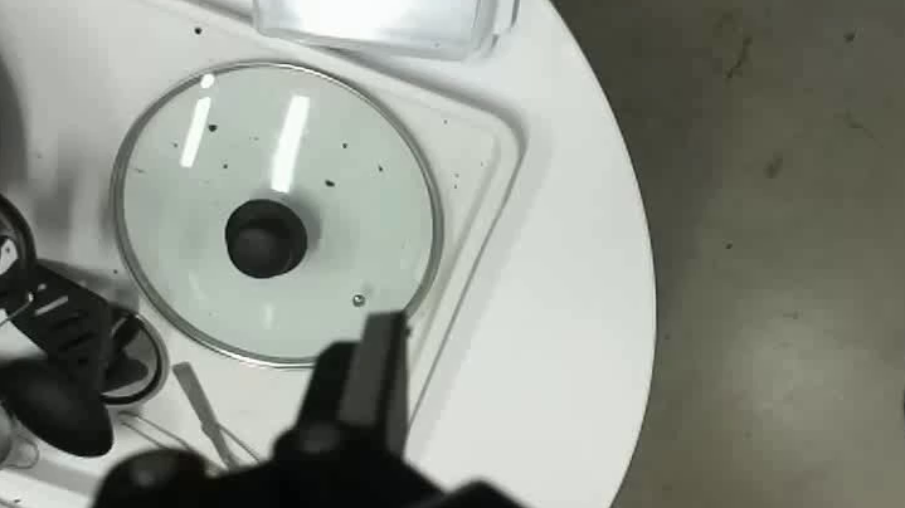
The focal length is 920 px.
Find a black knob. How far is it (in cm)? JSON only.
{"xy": [264, 234], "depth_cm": 63.9}
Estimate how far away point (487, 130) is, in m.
0.650
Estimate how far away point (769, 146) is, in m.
1.405
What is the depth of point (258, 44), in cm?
64.0
